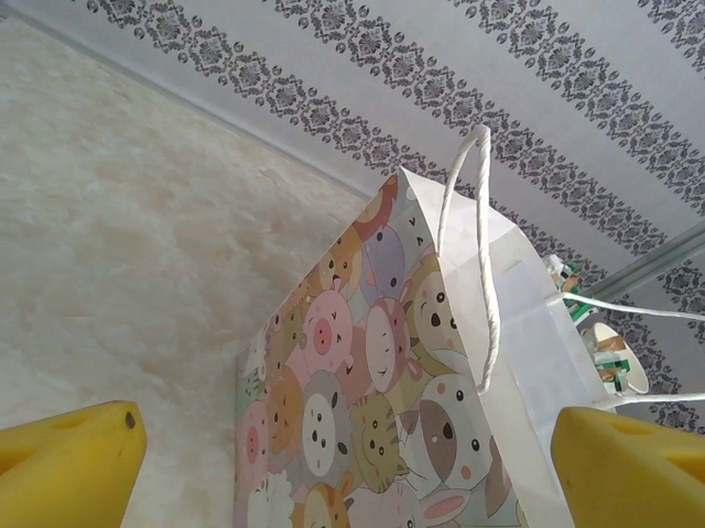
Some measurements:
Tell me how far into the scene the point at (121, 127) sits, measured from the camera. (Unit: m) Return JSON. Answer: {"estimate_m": 0.524}
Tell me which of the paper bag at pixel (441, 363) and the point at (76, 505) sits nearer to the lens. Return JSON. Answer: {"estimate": "point at (76, 505)"}
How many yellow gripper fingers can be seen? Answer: Two yellow gripper fingers can be seen.
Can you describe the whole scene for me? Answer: A gift bag covered in pastel cartoon animals, with white rope handles, stands on a pale marbled surface between two yellow gripper fingers. Behind it is light wallpaper with dark ornamental stripes. At the right, a light-coloured container holds some green and white items.
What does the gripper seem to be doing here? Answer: It seems to be reaching toward the gift bag, perhaps to pick it up or put something in it, though the photo alone doesn't make this certain.
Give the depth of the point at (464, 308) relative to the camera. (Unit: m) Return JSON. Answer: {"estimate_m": 0.341}
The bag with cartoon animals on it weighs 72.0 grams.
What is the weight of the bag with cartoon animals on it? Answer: 72.0 grams
